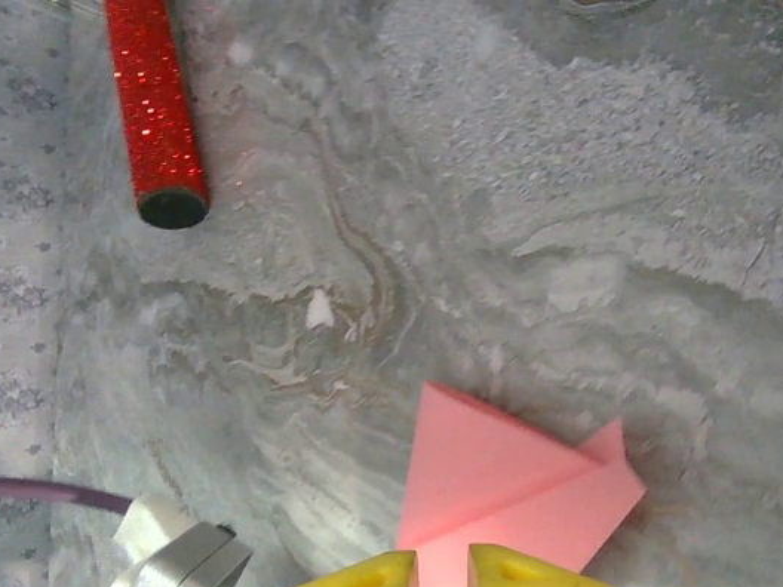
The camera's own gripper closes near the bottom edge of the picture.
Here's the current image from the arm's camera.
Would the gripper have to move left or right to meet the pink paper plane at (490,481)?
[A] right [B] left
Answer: A
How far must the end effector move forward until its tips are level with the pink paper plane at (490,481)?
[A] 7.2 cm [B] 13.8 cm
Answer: A
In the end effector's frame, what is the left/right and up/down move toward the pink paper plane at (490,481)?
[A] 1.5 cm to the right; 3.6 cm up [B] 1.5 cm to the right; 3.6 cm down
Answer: B
